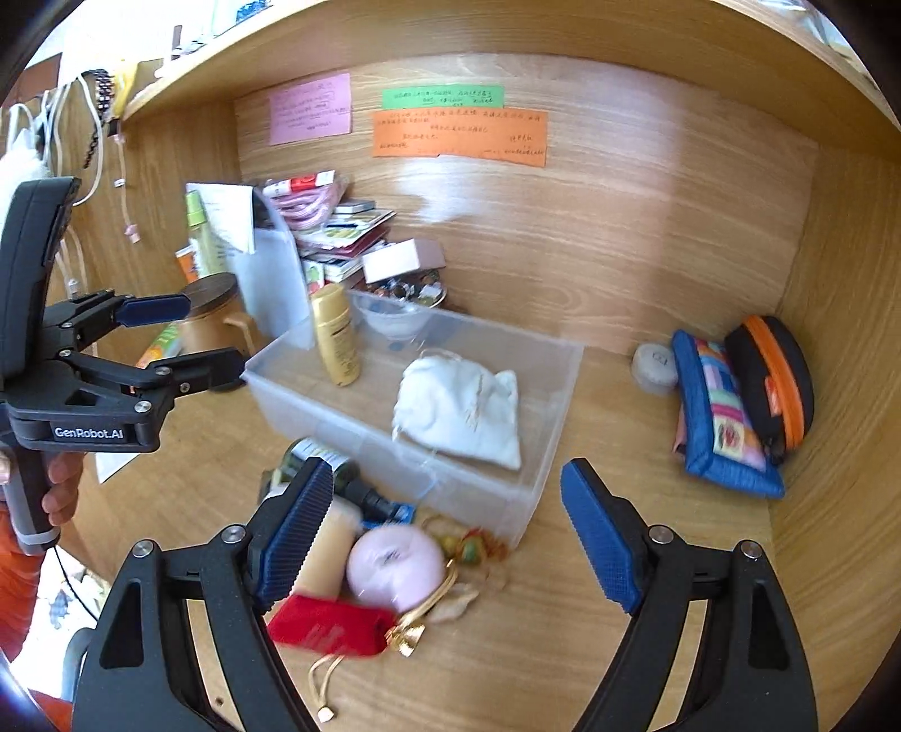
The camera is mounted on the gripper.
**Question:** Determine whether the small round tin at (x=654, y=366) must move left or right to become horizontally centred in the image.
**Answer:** left

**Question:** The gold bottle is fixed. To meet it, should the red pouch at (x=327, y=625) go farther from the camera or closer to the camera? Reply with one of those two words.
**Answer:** farther

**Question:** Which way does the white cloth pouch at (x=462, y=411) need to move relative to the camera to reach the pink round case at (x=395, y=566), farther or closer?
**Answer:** closer

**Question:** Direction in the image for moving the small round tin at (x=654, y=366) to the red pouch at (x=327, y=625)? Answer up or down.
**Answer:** down

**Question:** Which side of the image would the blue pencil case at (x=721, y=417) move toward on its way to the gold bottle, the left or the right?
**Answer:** left

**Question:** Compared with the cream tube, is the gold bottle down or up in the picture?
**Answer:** up

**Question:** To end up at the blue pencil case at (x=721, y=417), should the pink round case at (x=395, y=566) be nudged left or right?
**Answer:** right

